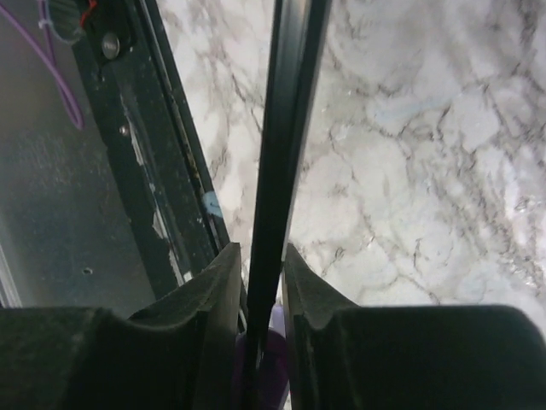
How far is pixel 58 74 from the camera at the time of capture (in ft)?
1.523

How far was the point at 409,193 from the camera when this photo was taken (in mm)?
288

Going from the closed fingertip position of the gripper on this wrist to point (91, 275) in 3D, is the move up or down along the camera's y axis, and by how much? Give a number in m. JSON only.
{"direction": "down", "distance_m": 0.088}

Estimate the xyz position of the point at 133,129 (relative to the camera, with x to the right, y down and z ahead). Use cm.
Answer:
(-17.9, -9.7, 42.0)

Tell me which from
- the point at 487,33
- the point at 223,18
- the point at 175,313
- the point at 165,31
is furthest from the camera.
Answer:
the point at 165,31

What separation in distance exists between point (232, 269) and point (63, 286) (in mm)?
584

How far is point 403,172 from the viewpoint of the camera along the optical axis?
287 millimetres

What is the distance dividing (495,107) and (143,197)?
389 millimetres

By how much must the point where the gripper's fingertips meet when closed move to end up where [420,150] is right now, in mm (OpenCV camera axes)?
(126, -66, 128)

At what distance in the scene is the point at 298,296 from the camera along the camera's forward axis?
3.38 inches

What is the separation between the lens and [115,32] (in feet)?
1.313

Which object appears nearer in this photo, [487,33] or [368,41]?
[487,33]

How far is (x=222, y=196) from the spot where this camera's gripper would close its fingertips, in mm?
239

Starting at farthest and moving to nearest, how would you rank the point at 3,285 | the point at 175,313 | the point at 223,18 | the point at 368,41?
the point at 3,285, the point at 223,18, the point at 368,41, the point at 175,313

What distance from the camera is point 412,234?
0.960 ft

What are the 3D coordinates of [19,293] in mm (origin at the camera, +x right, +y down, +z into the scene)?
(-496, 168, 641)

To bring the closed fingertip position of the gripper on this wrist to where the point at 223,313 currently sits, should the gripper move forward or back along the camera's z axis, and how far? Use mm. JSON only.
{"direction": "back", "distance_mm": 62}

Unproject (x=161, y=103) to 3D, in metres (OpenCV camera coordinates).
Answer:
(-0.135, -0.122, 0.397)

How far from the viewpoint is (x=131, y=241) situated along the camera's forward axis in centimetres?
46.1

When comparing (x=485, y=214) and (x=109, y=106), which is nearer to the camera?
(x=485, y=214)

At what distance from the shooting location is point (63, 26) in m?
0.444

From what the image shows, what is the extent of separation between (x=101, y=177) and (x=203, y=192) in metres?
0.176

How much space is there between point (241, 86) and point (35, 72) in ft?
1.180

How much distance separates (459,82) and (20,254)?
73.0 cm

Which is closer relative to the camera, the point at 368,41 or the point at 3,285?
the point at 368,41

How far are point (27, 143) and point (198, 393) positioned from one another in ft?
2.039

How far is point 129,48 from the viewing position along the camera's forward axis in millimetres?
401
